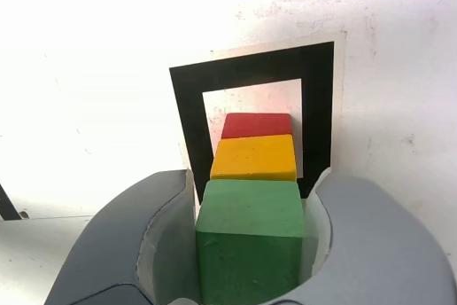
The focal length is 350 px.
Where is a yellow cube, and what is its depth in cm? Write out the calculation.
Position in the image: (251, 158)
Edges: (215, 157), (295, 157)
Span in the image = 295 - 215 = 80 px
True span ≈ 3.9 cm
Depth = focal length × true span / span in the image = 350 × 3.9 / 80 = 17.1 cm
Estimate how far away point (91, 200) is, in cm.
29.0
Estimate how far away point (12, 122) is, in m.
0.258
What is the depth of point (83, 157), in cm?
26.6
